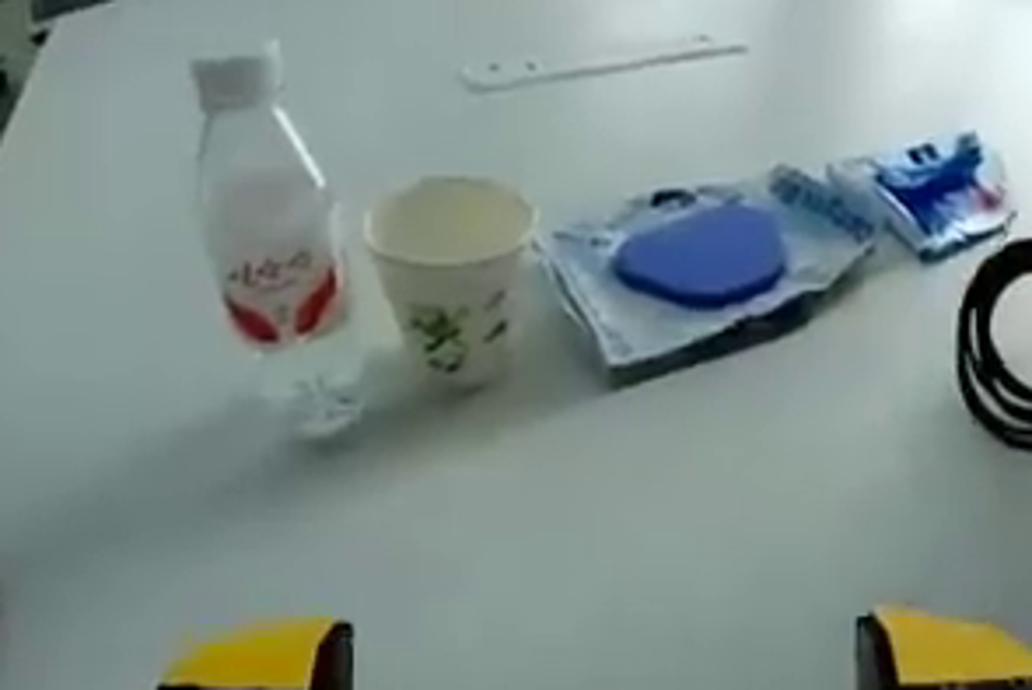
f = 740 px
(1) Suppose this picture is shown in an ordinary, unmirrored preview. Does the cup appear on the left or right side of the bottle at (260,187)?
Solution: Right
(2) From the camera's viewpoint, should the cup be moved right or left to close the sideways gap to the bottle at (260,187)?
Solution: Left
